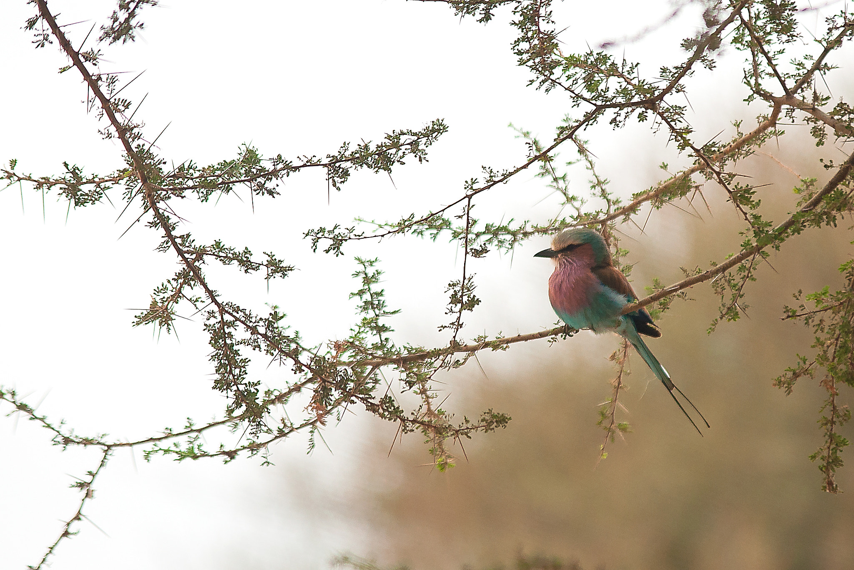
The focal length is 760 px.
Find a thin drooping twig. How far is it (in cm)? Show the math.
Location: (614, 401)
Endpoints: (597, 465), (624, 339)
Apparent size = sqrt((624 - 597)^2 + (465 - 339)^2) = 129 px
True size ≈ 18.8 cm
Depth = focal length * true size / apparent size = 760 * 18.8 / 129 = 110.8 cm
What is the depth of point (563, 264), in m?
1.068
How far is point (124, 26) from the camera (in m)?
0.715
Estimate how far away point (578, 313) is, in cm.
102.2
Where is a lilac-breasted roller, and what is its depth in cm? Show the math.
Location: (600, 297)
Endpoints: (554, 238), (706, 425)
Apparent size = sqrt((706 - 554)^2 + (425 - 238)^2) = 241 px
True size ≈ 32.8 cm
Depth = focal length * true size / apparent size = 760 * 32.8 / 241 = 103.4 cm
